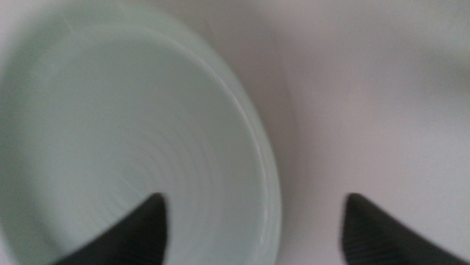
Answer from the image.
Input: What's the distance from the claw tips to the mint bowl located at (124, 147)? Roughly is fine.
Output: 108 millimeters, roughly.
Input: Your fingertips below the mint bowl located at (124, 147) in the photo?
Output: Yes.
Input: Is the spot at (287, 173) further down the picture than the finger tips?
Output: No.
